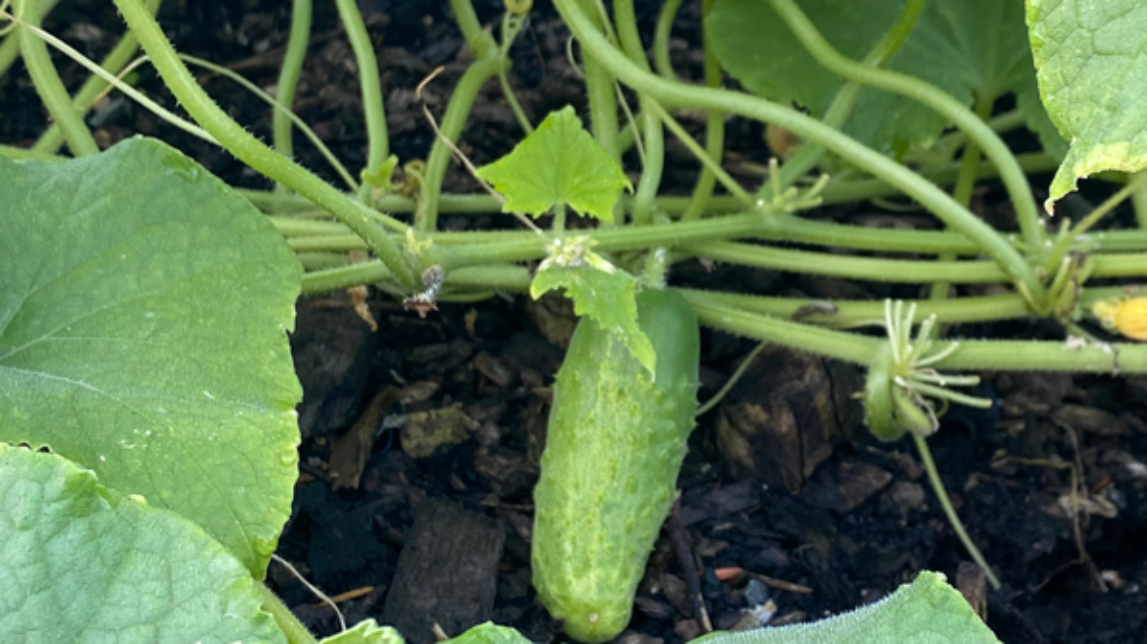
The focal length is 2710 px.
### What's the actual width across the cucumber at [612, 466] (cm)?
4

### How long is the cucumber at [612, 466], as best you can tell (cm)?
9

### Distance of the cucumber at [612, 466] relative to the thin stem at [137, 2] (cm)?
17

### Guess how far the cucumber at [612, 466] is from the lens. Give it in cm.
70

